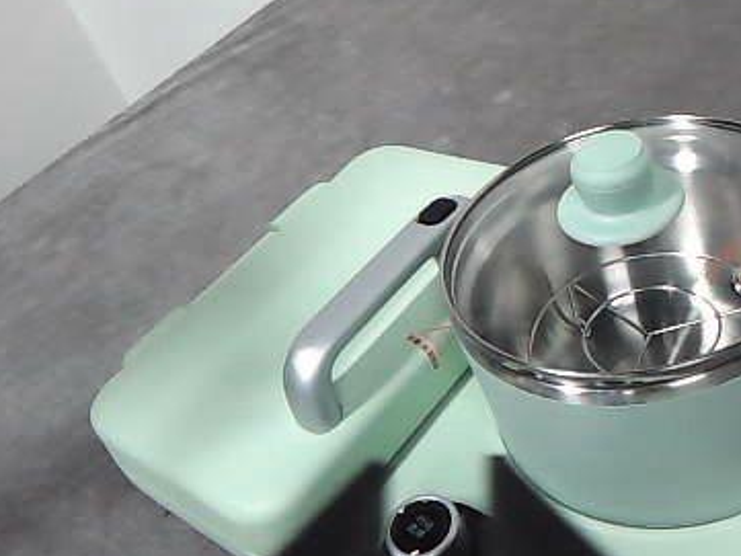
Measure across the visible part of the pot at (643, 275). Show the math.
Actual span ≈ 16.8 cm
Edge pixels: (660, 525), (692, 118)
Span in pixels = √((692 − 660)² + (525 − 118)²) = 408 px
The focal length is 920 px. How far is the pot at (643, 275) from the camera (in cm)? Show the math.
Depth = focal length × actual span / span in pixels = 920 × 16.8 / 408 = 37.9 cm
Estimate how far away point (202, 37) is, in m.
1.388
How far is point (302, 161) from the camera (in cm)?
79.4
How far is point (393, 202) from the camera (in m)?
0.543
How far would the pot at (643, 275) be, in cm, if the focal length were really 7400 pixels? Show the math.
Depth = focal length × actual span / span in pixels = 7400 × 16.8 / 408 = 304.7 cm
